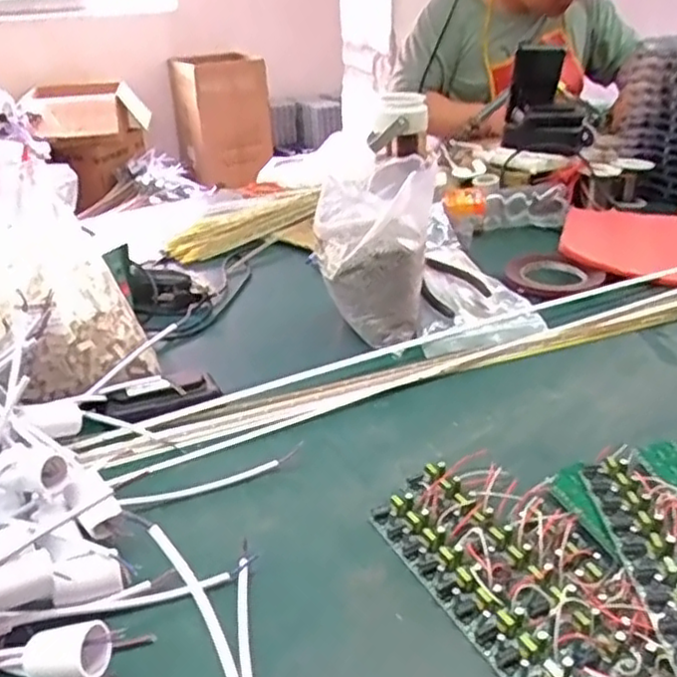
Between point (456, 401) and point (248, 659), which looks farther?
point (456, 401)

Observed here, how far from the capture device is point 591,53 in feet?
6.227

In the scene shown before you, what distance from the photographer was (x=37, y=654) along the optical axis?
0.407 meters

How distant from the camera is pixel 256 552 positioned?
499mm

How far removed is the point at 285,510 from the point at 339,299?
290 millimetres

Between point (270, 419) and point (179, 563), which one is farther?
point (270, 419)

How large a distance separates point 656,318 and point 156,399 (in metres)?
0.526

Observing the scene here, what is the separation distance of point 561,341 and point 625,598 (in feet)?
1.108

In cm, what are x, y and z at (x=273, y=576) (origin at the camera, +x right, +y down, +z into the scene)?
(-4.4, 16.2, 48.1)

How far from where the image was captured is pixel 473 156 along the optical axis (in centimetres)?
114.7

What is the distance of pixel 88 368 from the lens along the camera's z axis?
2.127ft

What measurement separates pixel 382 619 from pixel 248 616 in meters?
0.086

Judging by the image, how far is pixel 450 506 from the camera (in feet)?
1.722

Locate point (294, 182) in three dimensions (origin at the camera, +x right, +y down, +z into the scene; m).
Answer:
(-0.083, -0.292, 1.329)

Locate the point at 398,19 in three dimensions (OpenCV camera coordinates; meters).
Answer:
(0.221, -1.169, 2.598)

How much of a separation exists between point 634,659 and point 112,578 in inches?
12.98

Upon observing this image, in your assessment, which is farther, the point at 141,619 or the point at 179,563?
the point at 141,619

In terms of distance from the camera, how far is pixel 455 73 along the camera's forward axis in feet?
5.543

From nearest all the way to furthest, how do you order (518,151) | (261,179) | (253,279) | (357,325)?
(357,325)
(253,279)
(518,151)
(261,179)

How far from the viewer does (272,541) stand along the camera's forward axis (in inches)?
19.96

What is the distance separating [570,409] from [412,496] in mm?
193

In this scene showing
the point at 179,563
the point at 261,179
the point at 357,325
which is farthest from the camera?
the point at 261,179

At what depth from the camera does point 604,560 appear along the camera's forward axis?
46.9cm
